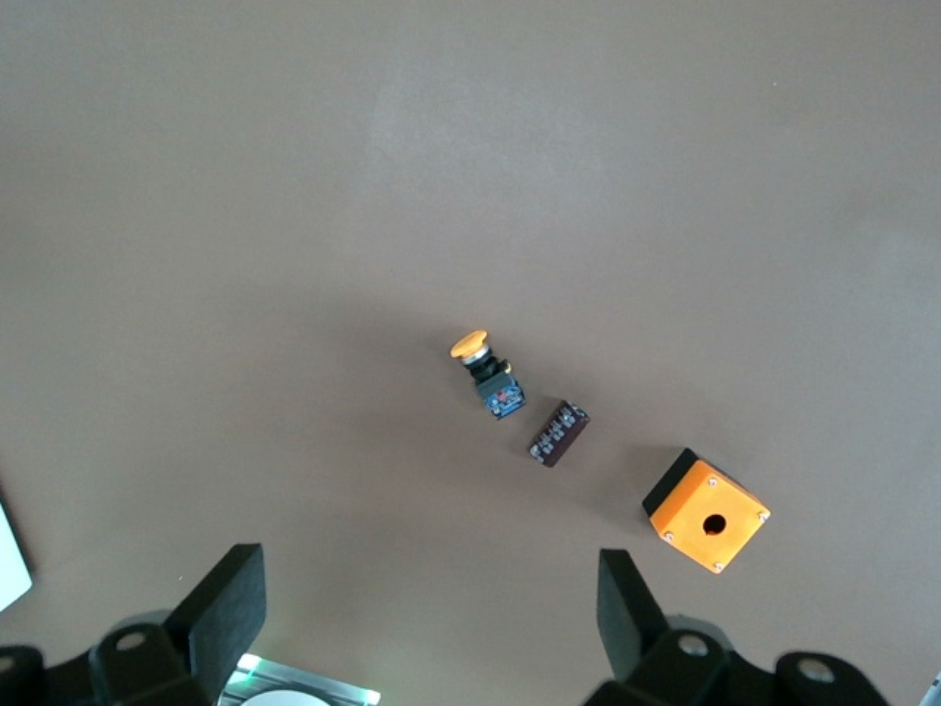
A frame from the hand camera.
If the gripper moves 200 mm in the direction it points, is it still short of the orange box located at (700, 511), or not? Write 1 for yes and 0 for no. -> 1
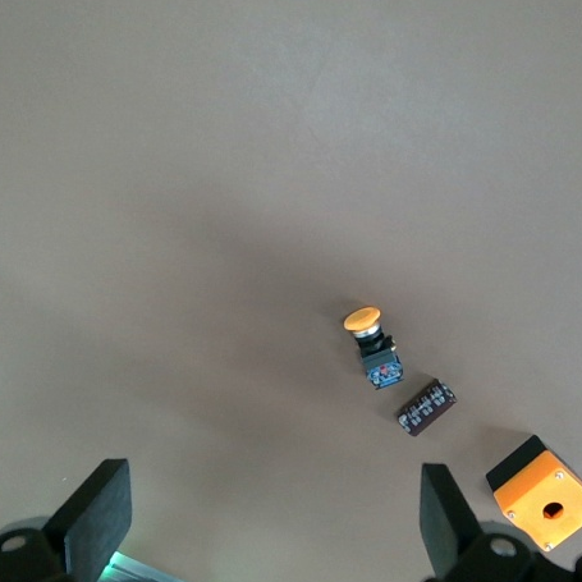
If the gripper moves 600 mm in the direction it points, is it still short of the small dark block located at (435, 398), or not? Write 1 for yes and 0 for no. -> 0
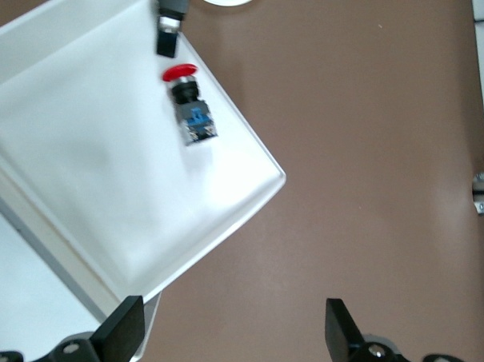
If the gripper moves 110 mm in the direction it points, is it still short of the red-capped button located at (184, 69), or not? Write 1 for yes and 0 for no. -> 1
